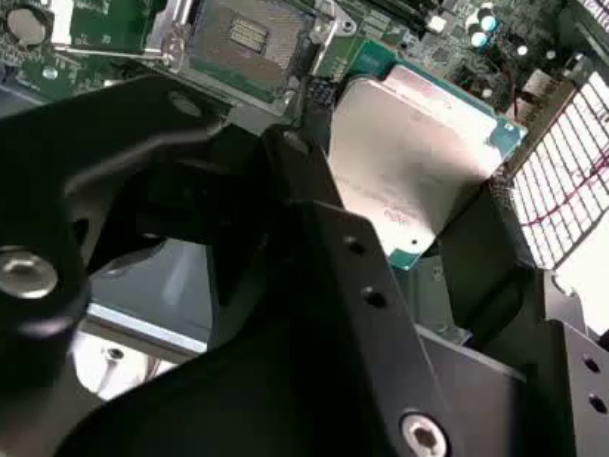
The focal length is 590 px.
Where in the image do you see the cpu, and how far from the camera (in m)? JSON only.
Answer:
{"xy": [413, 166], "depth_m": 0.151}

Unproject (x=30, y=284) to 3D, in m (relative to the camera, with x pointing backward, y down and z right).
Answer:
(-0.065, 0.006, -0.029)

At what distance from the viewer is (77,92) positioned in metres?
0.370

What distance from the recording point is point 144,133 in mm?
98

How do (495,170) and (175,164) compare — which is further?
(495,170)

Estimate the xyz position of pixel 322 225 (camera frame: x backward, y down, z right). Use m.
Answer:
(-0.092, 0.000, 0.003)

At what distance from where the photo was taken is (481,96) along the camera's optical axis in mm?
326

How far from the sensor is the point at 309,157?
0.384 feet

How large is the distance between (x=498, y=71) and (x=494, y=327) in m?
0.235

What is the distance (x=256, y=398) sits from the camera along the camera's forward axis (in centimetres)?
7.0

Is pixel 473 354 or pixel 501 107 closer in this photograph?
pixel 473 354

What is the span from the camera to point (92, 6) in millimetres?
339

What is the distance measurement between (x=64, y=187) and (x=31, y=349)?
2.5cm

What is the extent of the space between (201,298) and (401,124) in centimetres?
18.8

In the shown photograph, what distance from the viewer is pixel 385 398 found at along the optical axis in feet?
0.218

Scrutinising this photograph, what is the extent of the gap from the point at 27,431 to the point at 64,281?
1.6 centimetres

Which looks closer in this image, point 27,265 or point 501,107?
point 27,265

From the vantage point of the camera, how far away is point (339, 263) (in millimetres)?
85
